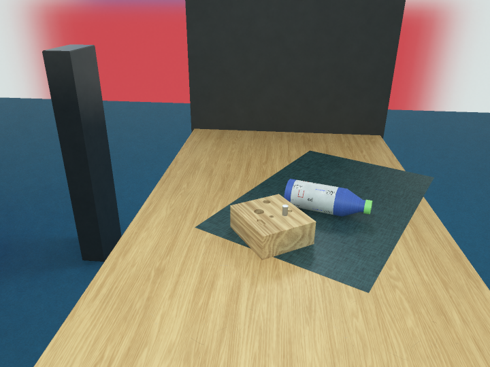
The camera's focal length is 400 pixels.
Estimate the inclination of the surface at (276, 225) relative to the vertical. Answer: roughly 90°
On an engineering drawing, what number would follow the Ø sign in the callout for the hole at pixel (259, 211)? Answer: roughly 2 centimetres
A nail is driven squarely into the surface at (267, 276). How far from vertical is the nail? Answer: roughly 0°
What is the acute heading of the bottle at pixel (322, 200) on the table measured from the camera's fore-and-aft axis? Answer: roughly 67°
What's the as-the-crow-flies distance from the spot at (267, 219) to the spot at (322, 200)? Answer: roughly 16 centimetres
